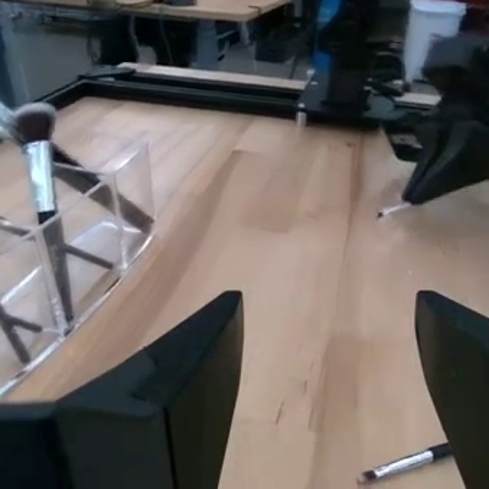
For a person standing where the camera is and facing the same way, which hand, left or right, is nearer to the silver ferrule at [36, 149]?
Left.

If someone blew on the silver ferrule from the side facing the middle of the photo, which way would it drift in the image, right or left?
Left.

